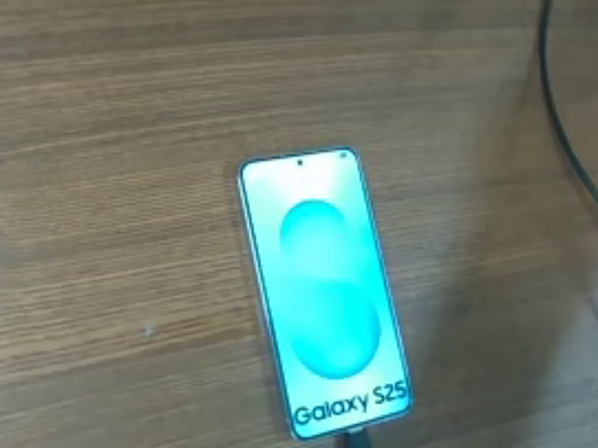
> I need the 3D location of the phone in the camera's coordinate frame (x right, y up, z forward). What is it in centimetres?
[2.6, -4.2, 37.8]
